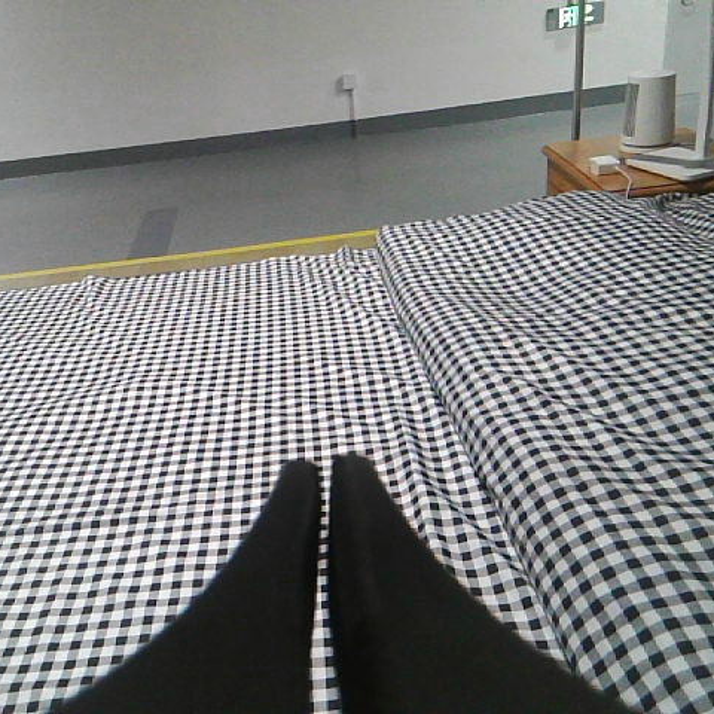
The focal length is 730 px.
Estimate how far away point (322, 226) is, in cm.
327.1
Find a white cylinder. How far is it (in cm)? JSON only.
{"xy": [650, 89], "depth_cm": 182.7}
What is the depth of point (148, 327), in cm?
127.3
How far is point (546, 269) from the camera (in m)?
1.129
